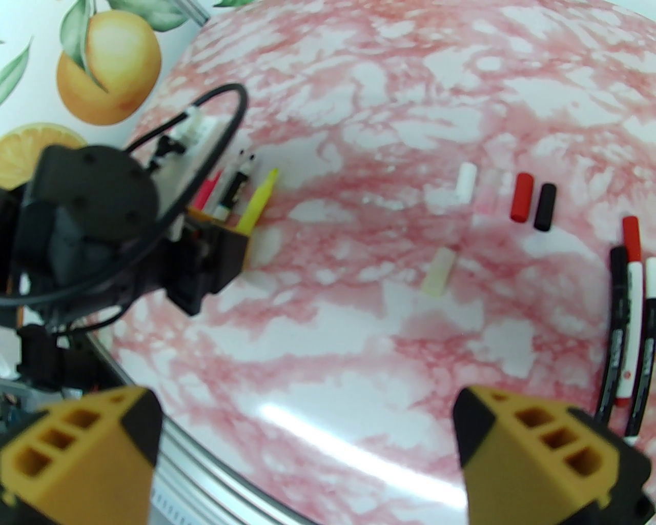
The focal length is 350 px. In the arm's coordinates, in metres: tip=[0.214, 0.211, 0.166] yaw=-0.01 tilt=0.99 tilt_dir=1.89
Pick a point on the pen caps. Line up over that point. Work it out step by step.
Pen caps: pixel (521, 204)
Going straight down, the gripper lands at: (413, 398)
Error right in the image ≈ 0.106 m
Error up in the image ≈ 0.126 m
Image right, in the arm's axes = (cos(yaw), sin(yaw)) = (cos(-0.01), sin(-0.01)) = (1.000, -0.010)
Image up, in the arm's axes = (-sin(yaw), cos(yaw)) = (0.010, 1.000)
Move = error right × image right + error up × image up = 0.106 × (1.000, -0.010) + 0.126 × (0.010, 1.000) = (0.107, 0.125) m
Goal = tip + move = (0.214, 0.211) + (0.107, 0.125) = (0.321, 0.336) m
Length of the move = √(0.107² + 0.125²) = 0.165 m
Lined up already (within 0.02 m)? 0.165 ≥ 0.02, so no
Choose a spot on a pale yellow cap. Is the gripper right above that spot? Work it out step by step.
Pale yellow cap: pixel (439, 271)
Going straight down, the gripper lands at: (413, 398)
Error right in the image ≈ 0.029 m
Error up in the image ≈ 0.092 m
Image right, in the arm's axes = (cos(yaw), sin(yaw)) = (cos(-0.01), sin(-0.01)) = (1.000, -0.010)
Image up, in the arm's axes = (-sin(yaw), cos(yaw)) = (0.010, 1.000)
Move = error right × image right + error up × image up = 0.029 × (1.000, -0.010) + 0.092 × (0.010, 1.000) = (0.030, 0.092) m
Goal = tip + move = (0.214, 0.211) + (0.030, 0.092) = (0.244, 0.303) m
Length of the move = √(0.030² + 0.092²) = 0.097 m
Lined up (within 0.02 m)? 0.097 ≥ 0.02, so no
